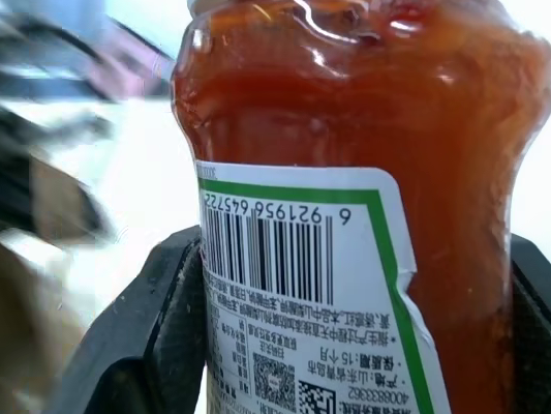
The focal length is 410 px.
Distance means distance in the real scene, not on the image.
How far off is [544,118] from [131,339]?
0.072 metres

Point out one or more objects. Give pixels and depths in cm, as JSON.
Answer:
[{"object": "bottle", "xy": [361, 205], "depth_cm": 5.6}]

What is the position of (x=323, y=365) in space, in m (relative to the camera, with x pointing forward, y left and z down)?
(0.061, -0.007, 0.024)

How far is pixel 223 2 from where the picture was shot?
0.208ft

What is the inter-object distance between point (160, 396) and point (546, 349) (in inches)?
2.33

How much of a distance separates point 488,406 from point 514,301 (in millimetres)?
18

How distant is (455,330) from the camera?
2.36 inches

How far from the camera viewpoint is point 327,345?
0.199ft

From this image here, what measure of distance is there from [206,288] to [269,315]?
18 millimetres

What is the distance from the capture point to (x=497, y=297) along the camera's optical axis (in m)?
0.063

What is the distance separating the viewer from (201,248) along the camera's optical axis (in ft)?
0.256

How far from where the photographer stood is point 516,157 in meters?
0.061

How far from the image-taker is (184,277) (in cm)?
7.4

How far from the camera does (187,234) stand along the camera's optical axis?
0.281 feet

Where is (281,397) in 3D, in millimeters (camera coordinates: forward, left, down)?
(65, -1, 30)
